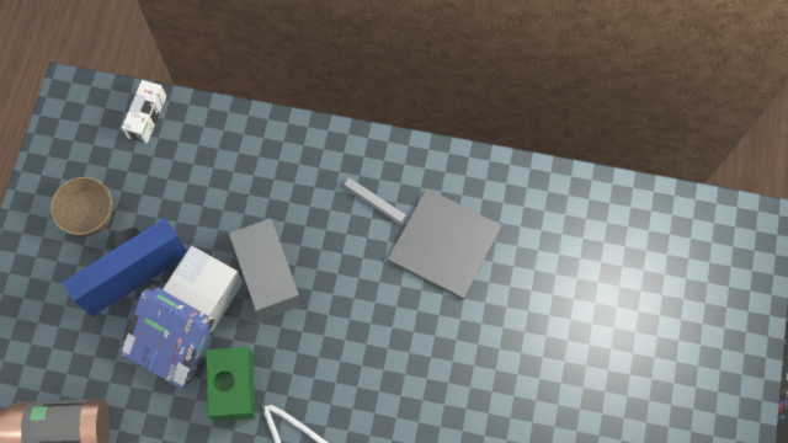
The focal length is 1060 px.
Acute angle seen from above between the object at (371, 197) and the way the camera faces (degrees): 56°
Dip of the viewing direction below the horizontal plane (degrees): 72°
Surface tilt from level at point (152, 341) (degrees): 42°
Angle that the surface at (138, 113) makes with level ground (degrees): 0°
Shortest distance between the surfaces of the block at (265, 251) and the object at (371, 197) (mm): 85 millimeters
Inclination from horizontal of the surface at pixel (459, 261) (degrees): 0°
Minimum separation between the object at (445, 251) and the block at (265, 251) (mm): 96 millimeters
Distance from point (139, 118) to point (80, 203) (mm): 107 millimeters
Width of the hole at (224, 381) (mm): 20 millimeters
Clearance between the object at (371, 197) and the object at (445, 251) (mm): 5 millimeters
